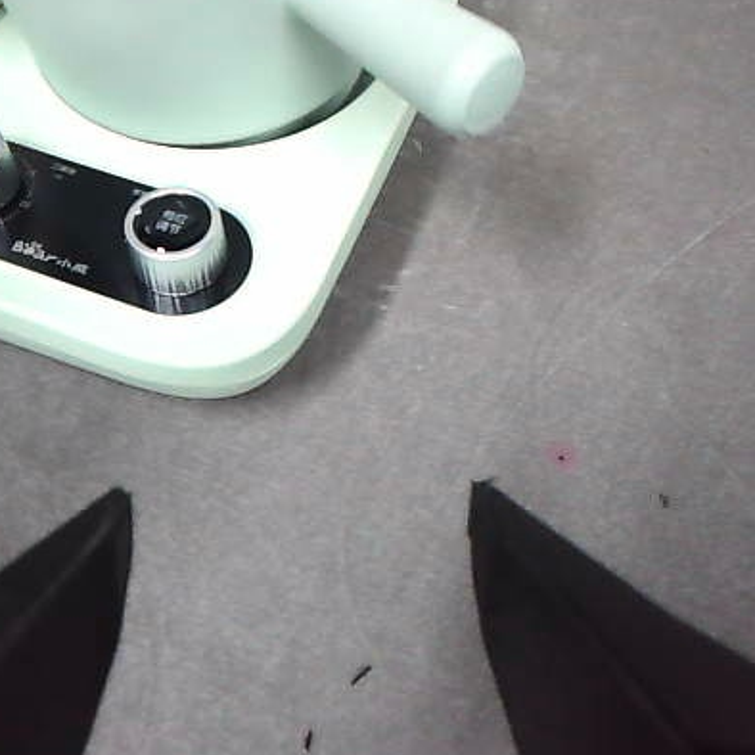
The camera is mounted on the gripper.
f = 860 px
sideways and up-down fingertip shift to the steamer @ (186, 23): 3.6 cm left, then 5.6 cm up
